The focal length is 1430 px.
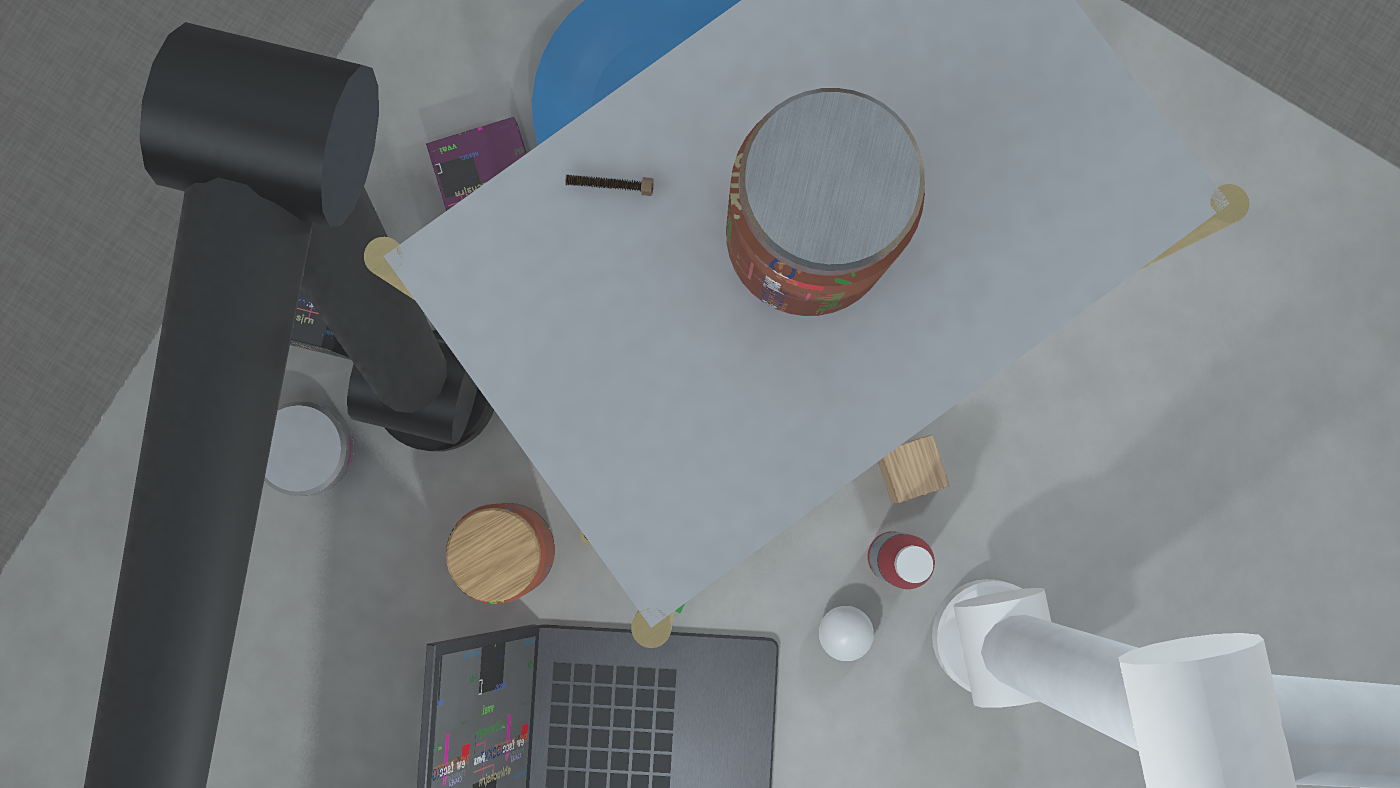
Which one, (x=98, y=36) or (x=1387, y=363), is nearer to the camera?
(x=1387, y=363)

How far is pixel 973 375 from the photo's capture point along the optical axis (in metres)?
0.606

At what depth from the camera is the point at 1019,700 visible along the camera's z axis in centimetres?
117.1

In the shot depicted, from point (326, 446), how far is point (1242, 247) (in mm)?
858

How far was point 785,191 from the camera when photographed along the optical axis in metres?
0.494

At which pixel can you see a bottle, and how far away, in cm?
(901, 559), 117.1 cm

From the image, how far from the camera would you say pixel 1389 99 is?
85.11 inches

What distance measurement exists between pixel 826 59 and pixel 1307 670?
93.5 cm

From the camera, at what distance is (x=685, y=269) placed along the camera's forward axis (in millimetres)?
609

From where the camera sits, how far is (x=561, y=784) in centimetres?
128.1

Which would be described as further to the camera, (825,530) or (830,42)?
(825,530)

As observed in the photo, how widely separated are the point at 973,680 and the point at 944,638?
7.3 centimetres

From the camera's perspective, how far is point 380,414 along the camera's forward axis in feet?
3.883

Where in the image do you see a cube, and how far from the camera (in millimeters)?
[913,470], 1264 millimeters

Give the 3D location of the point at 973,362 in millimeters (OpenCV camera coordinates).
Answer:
(116, -13, 606)

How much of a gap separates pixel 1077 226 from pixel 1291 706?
1.112 ft

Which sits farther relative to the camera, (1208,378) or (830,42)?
(1208,378)

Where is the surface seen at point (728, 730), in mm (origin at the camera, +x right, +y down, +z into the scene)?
(26, 303, 1285)

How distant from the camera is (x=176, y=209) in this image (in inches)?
84.75
